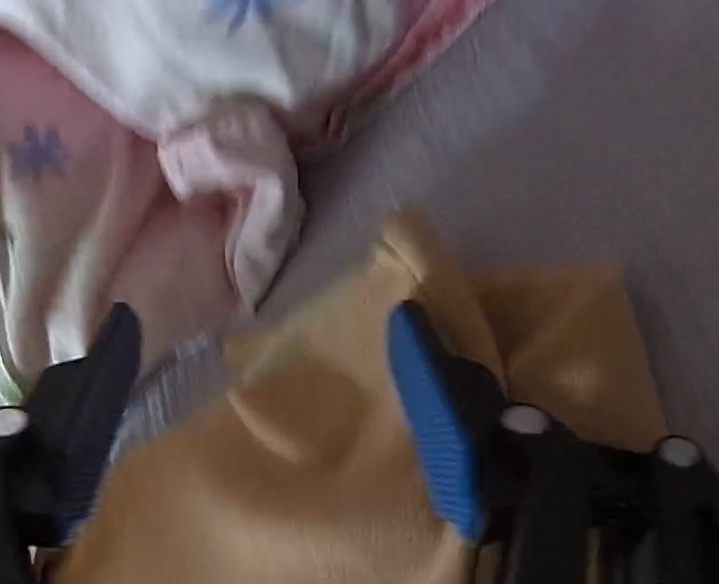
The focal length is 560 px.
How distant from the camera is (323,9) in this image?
127 millimetres

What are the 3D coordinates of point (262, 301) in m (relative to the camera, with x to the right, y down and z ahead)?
(-0.038, 0.004, 0.218)

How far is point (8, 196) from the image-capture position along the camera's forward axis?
0.18 m

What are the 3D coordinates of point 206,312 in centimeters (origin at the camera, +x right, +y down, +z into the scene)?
(-6.3, 0.9, 22.5)

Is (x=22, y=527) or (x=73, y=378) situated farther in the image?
(x=73, y=378)

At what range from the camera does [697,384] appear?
0.10 meters

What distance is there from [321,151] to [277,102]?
3.7cm

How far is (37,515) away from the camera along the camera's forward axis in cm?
6.4

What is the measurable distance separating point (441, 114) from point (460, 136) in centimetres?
1.2

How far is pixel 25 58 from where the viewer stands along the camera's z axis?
0.17 metres

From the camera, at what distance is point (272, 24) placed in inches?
5.00

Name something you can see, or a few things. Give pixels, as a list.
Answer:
- tan garment [287, 536]

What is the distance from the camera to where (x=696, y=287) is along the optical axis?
0.10 m

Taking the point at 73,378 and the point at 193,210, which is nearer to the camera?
the point at 73,378

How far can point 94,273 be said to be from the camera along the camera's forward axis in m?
0.21

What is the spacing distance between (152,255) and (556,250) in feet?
0.52

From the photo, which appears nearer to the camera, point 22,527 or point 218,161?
point 22,527

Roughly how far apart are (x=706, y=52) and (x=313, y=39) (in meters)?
0.10
